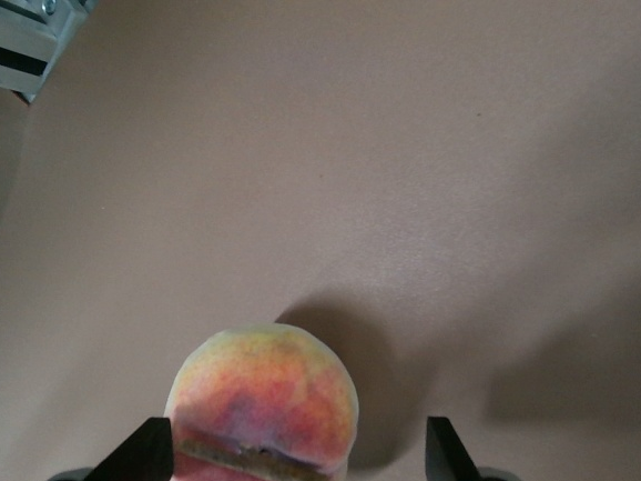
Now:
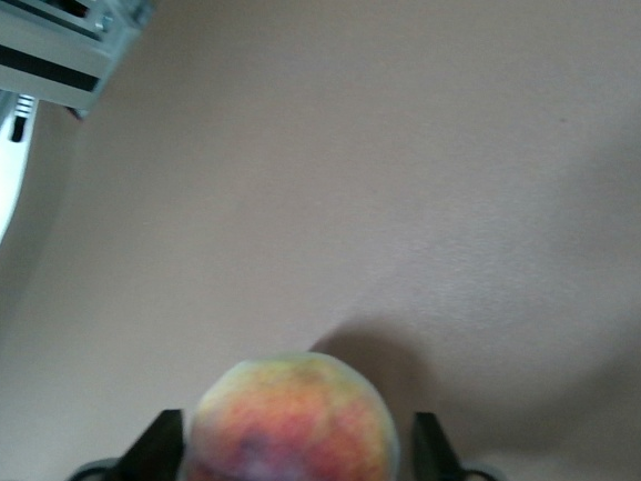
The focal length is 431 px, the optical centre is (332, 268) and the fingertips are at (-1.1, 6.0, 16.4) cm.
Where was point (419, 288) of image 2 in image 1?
[362, 262]
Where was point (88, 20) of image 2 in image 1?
[32, 2]
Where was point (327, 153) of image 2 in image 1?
[277, 141]
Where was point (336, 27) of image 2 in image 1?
[282, 22]
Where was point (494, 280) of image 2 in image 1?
[424, 253]
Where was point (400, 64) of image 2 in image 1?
[341, 60]
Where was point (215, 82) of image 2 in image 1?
[165, 70]
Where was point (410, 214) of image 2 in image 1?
[353, 197]
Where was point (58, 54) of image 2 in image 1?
[2, 38]
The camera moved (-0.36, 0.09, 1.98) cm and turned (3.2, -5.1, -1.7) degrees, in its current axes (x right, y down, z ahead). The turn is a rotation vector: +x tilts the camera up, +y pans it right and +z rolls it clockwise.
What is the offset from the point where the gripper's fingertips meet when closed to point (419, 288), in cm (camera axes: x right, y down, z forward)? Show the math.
Match in image 1: (362, 262)
Lens distortion: small
Without the rotation = (362, 262) rotated by (-3.2, 5.1, 1.7) degrees = (401, 288)
Shift in x = 401 − 419 = -18 px
Pixels from centre = 401 − 332 = 69 px
Depth = (focal length × move right − pixels from centre × move ahead) ÷ shift = (431 × (-0.36) − 69 × 1.98) ÷ (-18) = (-155.16 − 136.62) ÷ (-18) = -291.78 ÷ (-18) = 16.2 cm
Right of the camera = (x − centre x) × depth ÷ focal length = (419 − 332) × 16.2 ÷ 431 = 3.3 cm
Down from the camera = (y − centre y) × depth ÷ focal length = (288 − 268) × 16.2 ÷ 431 = 0.8 cm
From the fingertips = (right, down, depth) − fingertips = (3.3, 0.8, 16.2) − (-1.1, 6.0, 16.4) = (4.4, -5.2, -0.2) cm
Would the fingertips close on that exact spot? no
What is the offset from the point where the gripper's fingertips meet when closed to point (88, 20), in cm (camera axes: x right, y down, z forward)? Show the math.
Match in image 1: (32, 2)
Lens distortion: small
Without the rotation = (32, 2) rotated by (-3.2, 5.1, 1.7) degrees = (101, 40)
Shift in y = 40 − 20 = 20 px
Pixels from centre = 40 − 268 = -228 px
Depth = (focal length × move down − pixels from centre × move ahead) ÷ shift = (431 × 0.09 − (-228) × 1.98) ÷ 20 = (38.79 − (-451.44)) ÷ 20 = 490.23 ÷ 20 = 24.5 cm
Right of the camera ≈ -14.1 cm
Down from the camera ≈ -14.3 cm
From the fingertips = (right, down, depth) − fingertips = (-14.1, -14.3, 24.5) − (-1.1, 6.0, 16.4) = (-13.0, -20.3, 8.1) cm
Would the fingertips close on that exact spot? no
